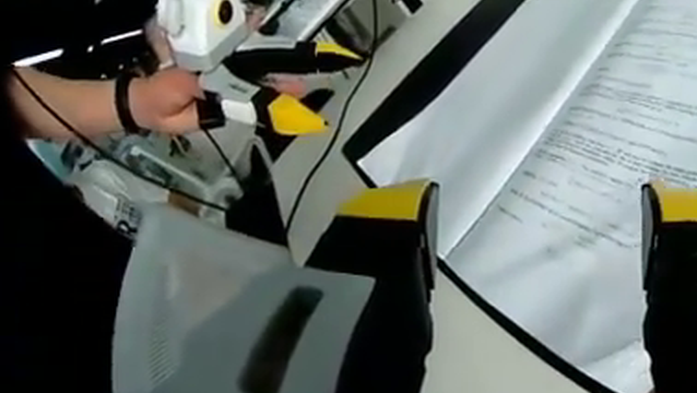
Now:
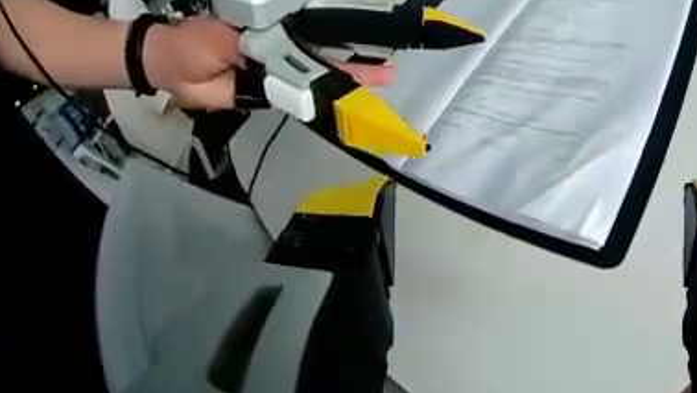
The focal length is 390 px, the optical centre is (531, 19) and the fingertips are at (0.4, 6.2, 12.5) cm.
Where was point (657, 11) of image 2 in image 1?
out of view
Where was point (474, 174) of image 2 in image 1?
[538, 295]
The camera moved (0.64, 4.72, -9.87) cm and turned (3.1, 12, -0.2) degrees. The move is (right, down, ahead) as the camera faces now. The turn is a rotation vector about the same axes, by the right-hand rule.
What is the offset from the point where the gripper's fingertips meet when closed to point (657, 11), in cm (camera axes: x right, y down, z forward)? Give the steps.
Same point in image 1: out of view, so can't triangulate
Estimated depth ~ 34.0 cm
Right of the camera ~ 11.3 cm
Down from the camera ~ -0.7 cm
From the fingertips = (right, down, depth) - fingertips = (11.3, -0.7, 34.0) - (0.4, 6.2, 12.5) = (10.9, -6.9, 21.5) cm
Between the fingers? no
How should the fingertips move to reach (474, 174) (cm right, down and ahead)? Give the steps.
Same point in image 1: (538, 295)
Lens distortion: too large to triangulate
Estimated depth ~ 26.5 cm
Right of the camera ~ -4.1 cm
Down from the camera ~ 11.2 cm
From the fingertips = (right, down, depth) - fingertips = (-4.1, 11.2, 26.5) - (0.4, 6.2, 12.5) = (-4.5, 5.0, 14.0) cm
Between the fingers? no
